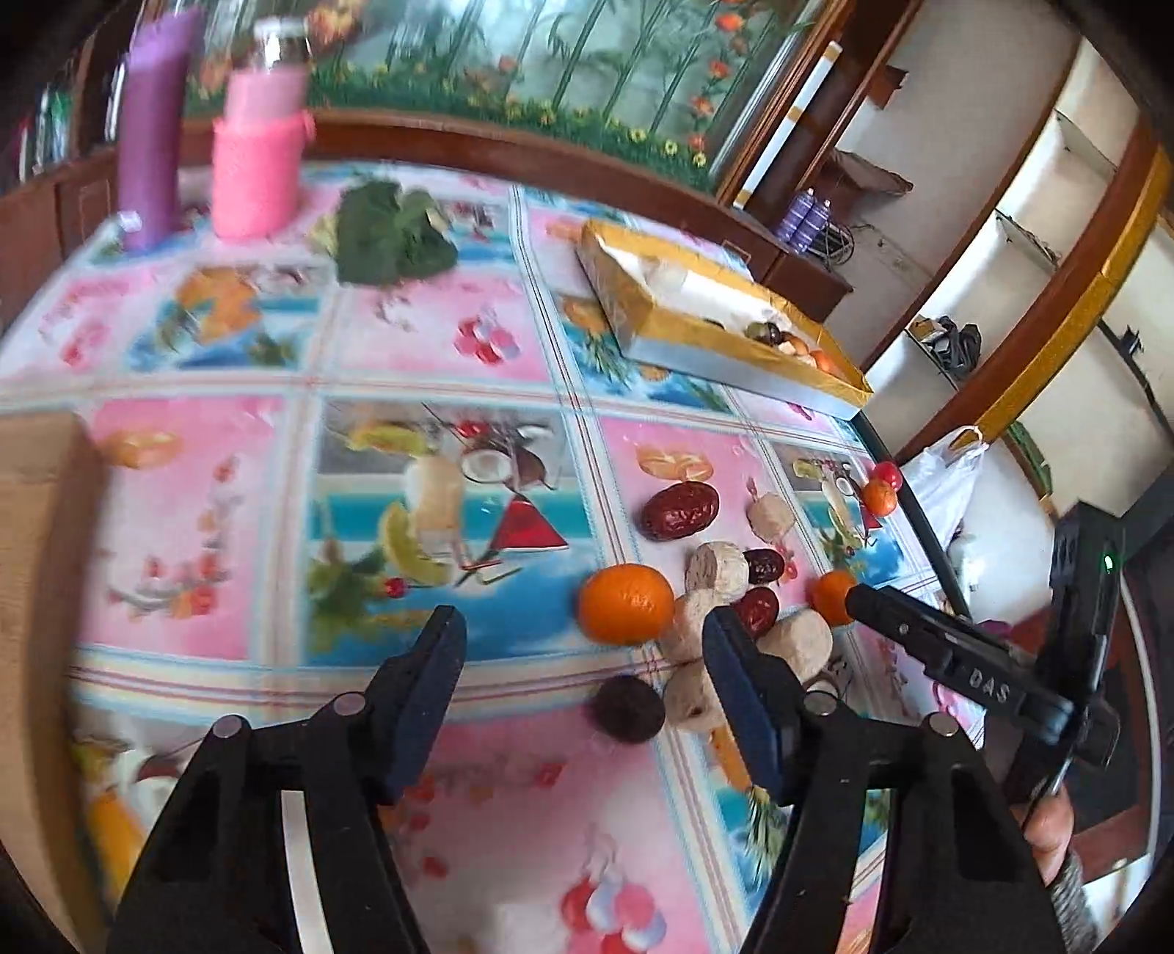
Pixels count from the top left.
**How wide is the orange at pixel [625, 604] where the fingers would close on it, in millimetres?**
approx. 36 mm

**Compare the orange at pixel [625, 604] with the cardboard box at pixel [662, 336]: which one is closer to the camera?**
the orange

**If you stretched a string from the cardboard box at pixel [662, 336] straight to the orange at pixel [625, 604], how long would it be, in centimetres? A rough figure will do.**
approx. 20 cm

